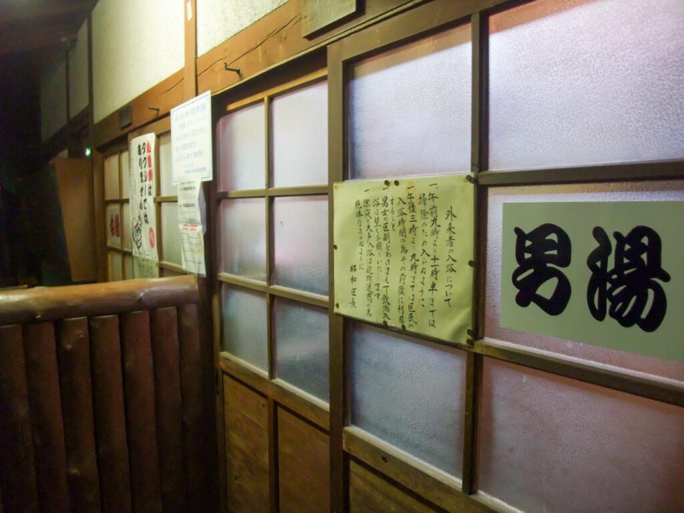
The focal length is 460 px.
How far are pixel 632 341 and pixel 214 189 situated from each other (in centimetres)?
275

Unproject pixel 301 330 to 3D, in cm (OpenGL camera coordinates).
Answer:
(-23, -42, -264)

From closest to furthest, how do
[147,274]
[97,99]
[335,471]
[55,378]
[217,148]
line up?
[335,471], [55,378], [217,148], [147,274], [97,99]

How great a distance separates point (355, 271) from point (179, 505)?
2417mm

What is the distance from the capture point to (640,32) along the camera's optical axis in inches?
49.3

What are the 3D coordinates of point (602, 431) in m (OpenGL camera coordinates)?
(0.78, -0.52, -1.38)

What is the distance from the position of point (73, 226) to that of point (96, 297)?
3.74 m

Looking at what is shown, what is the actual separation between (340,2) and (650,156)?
1418 millimetres

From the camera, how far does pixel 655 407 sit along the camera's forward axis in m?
1.27

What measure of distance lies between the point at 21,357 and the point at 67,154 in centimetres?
636

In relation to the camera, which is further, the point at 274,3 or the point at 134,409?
the point at 134,409

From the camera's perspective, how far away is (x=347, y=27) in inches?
80.4

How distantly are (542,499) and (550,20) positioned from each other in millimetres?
1545

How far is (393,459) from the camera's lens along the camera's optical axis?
2.01 m

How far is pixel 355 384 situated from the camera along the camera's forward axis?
225 cm

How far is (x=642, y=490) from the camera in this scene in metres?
1.32

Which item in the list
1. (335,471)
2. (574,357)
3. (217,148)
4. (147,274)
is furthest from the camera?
(147,274)

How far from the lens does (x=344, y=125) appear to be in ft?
6.97

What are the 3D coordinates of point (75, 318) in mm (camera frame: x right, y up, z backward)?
(-1612, -374, -2809)

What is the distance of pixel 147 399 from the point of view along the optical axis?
3.10 meters

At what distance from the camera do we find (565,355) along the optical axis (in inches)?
56.4

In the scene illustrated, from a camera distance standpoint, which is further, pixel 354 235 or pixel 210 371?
pixel 210 371

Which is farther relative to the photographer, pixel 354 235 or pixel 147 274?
pixel 147 274
